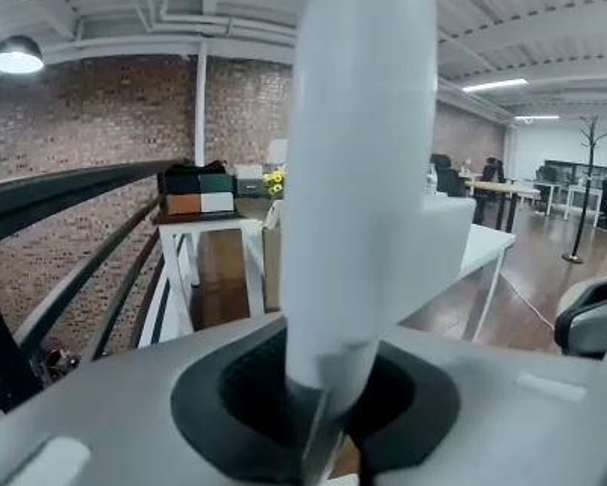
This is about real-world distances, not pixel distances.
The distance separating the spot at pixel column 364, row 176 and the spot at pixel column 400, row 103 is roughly 1.8 cm.
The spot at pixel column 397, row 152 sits 4.5 cm from the camera.
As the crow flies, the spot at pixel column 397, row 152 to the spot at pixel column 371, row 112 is 1.0 cm.
